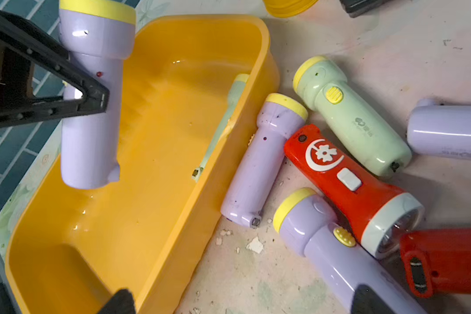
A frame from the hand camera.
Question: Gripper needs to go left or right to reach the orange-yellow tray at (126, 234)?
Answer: My answer: left.

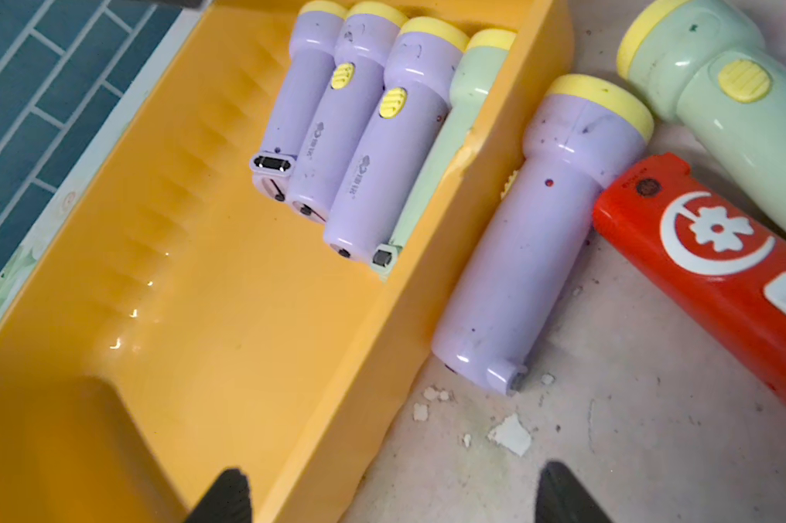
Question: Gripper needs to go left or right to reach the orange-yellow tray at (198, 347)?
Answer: My answer: left.

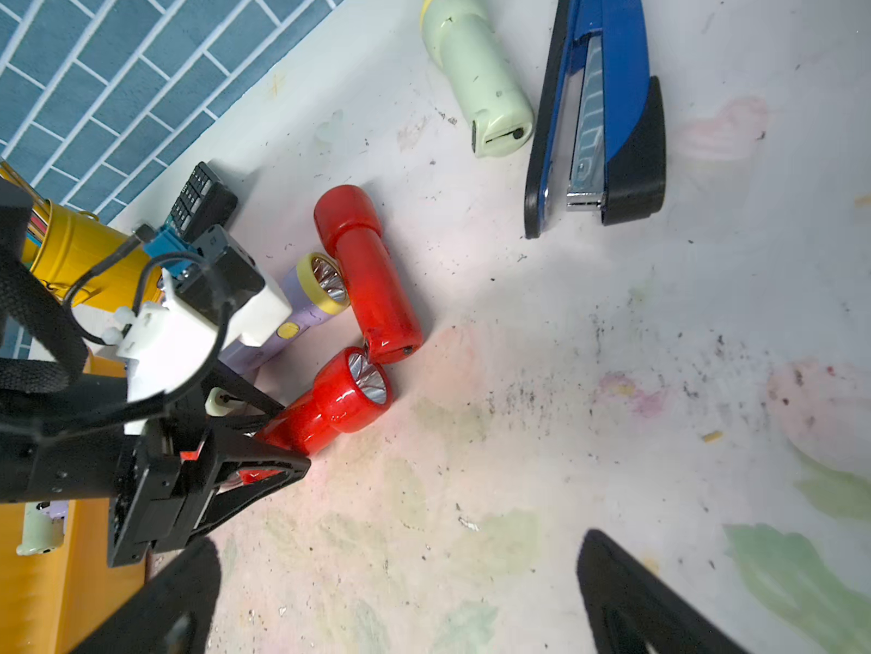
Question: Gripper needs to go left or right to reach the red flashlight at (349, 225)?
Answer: My answer: left.

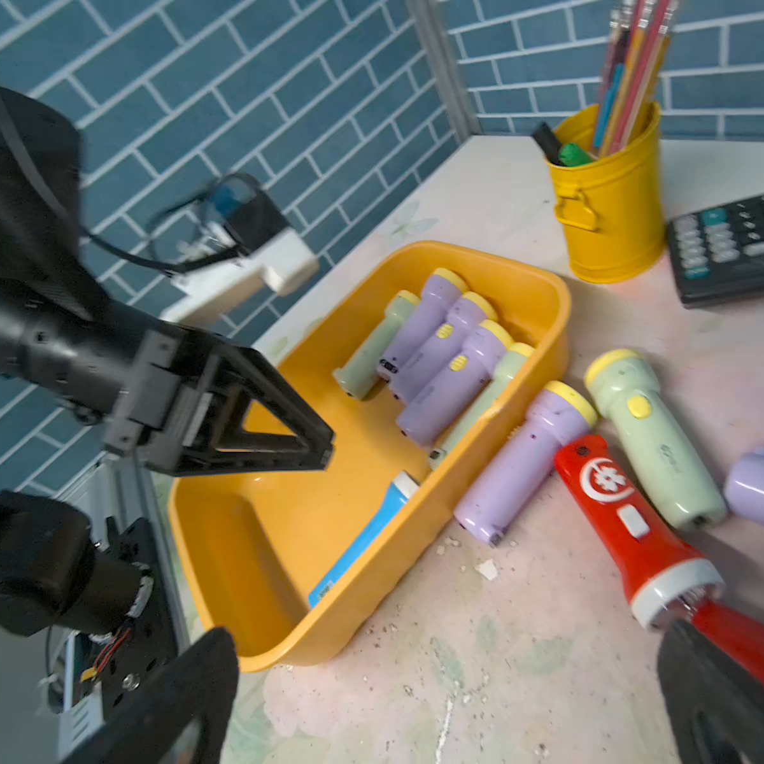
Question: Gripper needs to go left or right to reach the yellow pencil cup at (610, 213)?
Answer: My answer: right.

